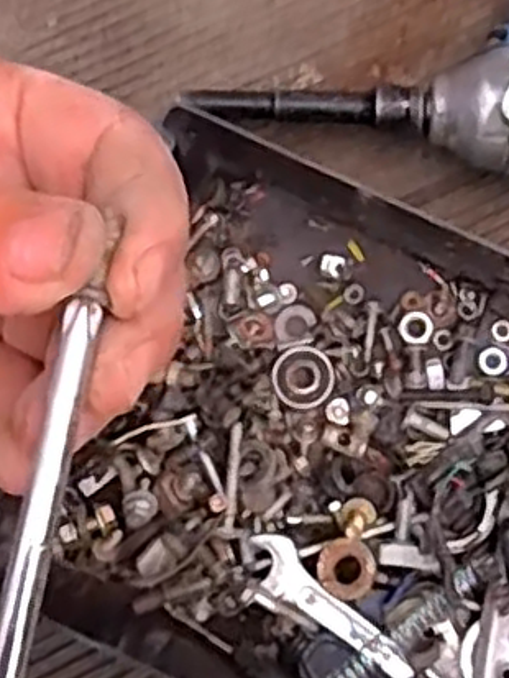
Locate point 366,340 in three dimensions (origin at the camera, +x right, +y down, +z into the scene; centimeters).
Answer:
(5.5, 0.1, 47.1)

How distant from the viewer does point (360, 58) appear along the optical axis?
496mm

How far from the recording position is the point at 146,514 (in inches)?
17.89

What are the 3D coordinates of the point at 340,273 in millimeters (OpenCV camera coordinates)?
(43, -33, 480)

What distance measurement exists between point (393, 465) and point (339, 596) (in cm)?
6.5

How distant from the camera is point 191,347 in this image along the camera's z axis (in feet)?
1.56

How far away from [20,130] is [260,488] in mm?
292

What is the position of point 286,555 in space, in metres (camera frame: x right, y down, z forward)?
(0.015, 0.096, 0.450)

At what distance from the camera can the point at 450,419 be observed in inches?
18.24

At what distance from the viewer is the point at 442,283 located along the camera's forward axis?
0.47m

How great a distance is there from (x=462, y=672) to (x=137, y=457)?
0.570 ft

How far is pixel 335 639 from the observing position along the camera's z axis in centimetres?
43.9

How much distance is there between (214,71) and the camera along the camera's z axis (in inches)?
19.75

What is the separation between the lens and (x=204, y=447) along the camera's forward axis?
18.38 inches

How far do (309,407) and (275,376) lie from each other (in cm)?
2.2

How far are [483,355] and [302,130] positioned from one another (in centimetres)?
14.4

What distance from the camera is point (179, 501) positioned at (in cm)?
46.0

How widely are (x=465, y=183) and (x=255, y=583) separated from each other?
0.22m
